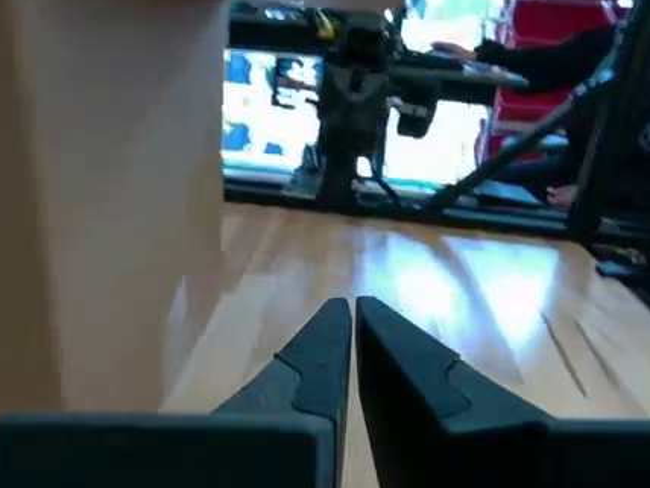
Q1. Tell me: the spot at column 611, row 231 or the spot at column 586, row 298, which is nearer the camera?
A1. the spot at column 586, row 298

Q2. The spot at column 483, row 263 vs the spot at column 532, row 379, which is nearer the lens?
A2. the spot at column 532, row 379

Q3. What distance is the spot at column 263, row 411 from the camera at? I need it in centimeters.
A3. 5.9 cm

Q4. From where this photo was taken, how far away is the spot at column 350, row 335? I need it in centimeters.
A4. 8.5 cm

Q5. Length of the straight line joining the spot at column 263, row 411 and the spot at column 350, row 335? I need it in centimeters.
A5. 2.9 cm

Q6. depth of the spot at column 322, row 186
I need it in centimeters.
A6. 70.0 cm

